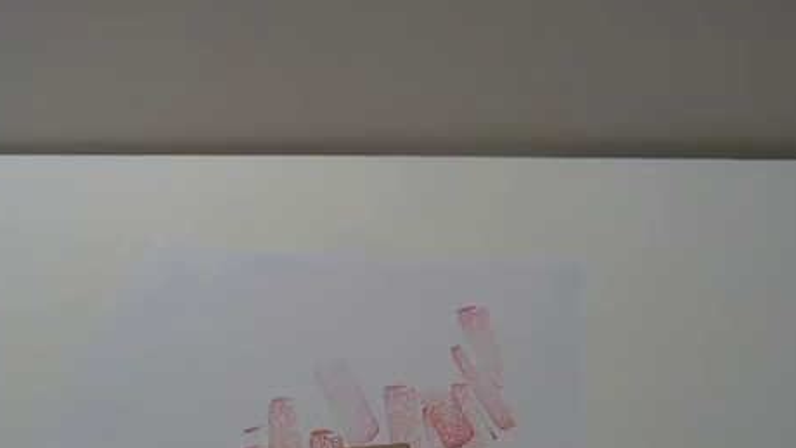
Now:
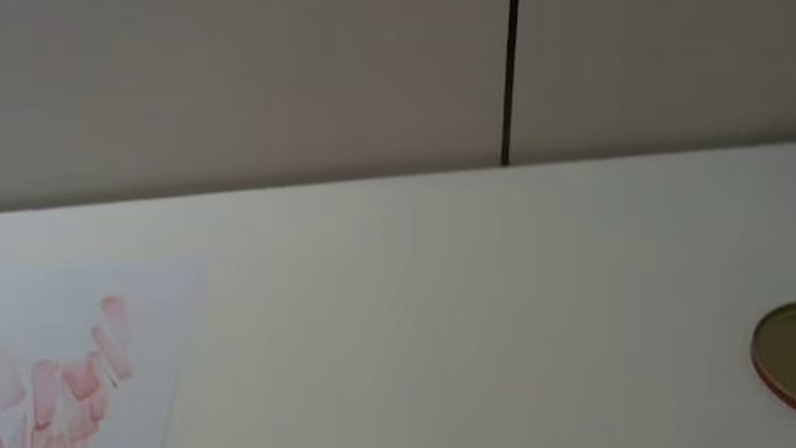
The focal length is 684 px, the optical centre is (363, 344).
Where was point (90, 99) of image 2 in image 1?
[463, 56]
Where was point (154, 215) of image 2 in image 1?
[509, 203]
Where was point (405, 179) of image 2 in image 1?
out of view
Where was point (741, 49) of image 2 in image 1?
out of view
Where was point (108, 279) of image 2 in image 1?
[463, 285]
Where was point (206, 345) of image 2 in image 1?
[609, 396]
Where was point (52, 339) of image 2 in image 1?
[404, 359]
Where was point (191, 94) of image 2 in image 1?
[596, 55]
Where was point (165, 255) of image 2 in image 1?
[532, 260]
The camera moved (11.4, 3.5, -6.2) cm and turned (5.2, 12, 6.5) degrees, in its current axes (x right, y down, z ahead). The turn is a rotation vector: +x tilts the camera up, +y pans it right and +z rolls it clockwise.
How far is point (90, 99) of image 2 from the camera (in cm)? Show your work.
In image 1: (463, 56)
Lens distortion: small
Corrected for the turn = (463, 56) rotated by (-5.2, -12, -6.5) degrees = (290, 126)
Shift in x = 290 − 90 = 200 px
Pixels from centre = 290 − 363 = -73 px
Depth = (focal length × move right − pixels from centre × move ahead) ÷ shift = (684 × 11.4 − (-73) × (-6.2)) ÷ 200 = (7797.6 − 452.6) ÷ 200 = 7345 ÷ 200 = 36.7 cm
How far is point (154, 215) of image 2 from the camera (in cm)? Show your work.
In image 1: (509, 203)
Lens distortion: small
Corrected for the turn = (509, 203) rotated by (-5.2, -12, -6.5) degrees = (350, 262)
Shift in x = 350 − 154 = 196 px
Pixels from centre = 350 − 363 = -13 px
Depth = (focal length × move right − pixels from centre × move ahead) ÷ shift = (684 × 11.4 − (-13) × (-6.2)) ÷ 196 = (7797.6 − 80.6) ÷ 196 = 7717 ÷ 196 = 39.4 cm
